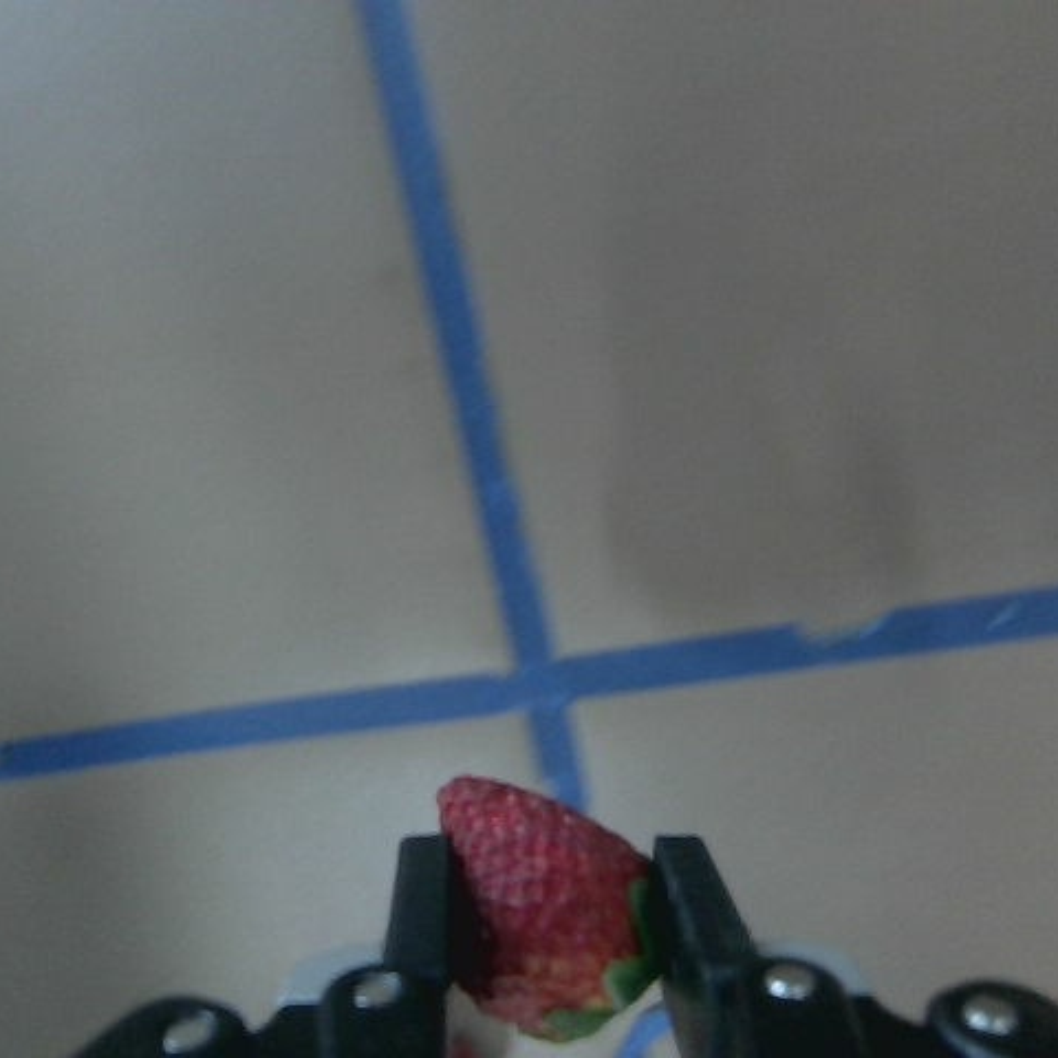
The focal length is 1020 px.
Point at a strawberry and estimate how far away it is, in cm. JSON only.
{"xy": [552, 957], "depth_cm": 13.3}
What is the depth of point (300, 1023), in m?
0.12
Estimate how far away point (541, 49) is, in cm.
19.5
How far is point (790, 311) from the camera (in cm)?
19.2
